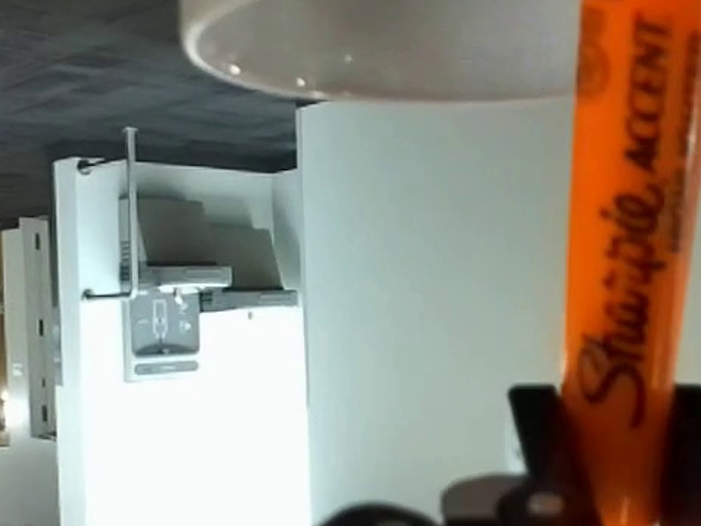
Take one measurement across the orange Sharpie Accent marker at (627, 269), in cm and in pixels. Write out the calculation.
True size ≈ 1.6 cm
Edges: (567, 263), (687, 275)
Size in pixels = √((687 - 567)² + (275 - 263)²) = 121 px
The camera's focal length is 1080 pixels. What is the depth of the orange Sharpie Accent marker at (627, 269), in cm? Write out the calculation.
Distance from the camera = focal length × true size / size in pixels = 1080 × 1.6 / 121 = 14.3 cm
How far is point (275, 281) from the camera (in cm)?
587.7
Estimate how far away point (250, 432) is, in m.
5.65
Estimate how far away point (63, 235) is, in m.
5.46
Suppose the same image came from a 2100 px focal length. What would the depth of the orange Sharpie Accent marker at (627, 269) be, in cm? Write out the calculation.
Distance from the camera = focal length × true size / size in pixels = 2100 × 1.6 / 121 = 27.8 cm
